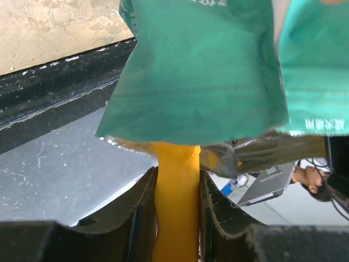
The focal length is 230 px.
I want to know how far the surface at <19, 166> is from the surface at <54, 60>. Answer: Looks like 7.0 in.
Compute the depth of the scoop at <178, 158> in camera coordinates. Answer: Close to 4.6 in.
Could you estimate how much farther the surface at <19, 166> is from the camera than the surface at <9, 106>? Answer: Looks like 2.8 in.
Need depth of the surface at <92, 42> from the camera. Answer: Roughly 12.7 in.
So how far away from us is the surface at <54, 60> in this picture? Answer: The surface at <54, 60> sits about 11.8 in away.
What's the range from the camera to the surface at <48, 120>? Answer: 13.7 in, roughly.
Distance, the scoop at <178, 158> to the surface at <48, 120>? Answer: Around 11.6 in.
